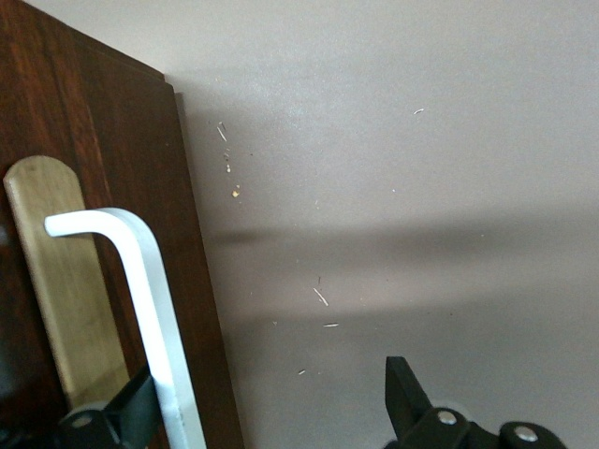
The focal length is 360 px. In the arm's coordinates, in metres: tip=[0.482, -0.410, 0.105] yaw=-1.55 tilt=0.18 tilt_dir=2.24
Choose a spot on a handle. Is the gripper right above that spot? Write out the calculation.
Handle: at (125, 229)
Going straight down, the gripper lands at: (310, 281)
Error right in the image: about -0.045 m
Error up in the image: about 0.070 m
Image right, in the arm's axes = (cos(yaw), sin(yaw)) = (cos(-1.55), sin(-1.55)) = (0.021, -1.000)
Image up, in the arm's axes = (-sin(yaw), cos(yaw)) = (1.000, 0.021)
Move = error right * image right + error up * image up = -0.045 * (0.021, -1.000) + 0.070 * (1.000, 0.021) = (0.069, 0.046) m
Target = tip + move = (0.482, -0.410) + (0.069, 0.046) = (0.551, -0.364) m
Length of the move = sqrt(0.069^2 + 0.046^2) = 0.083 m
Lined up (within 0.02 m)? 0.083 >= 0.02, so no
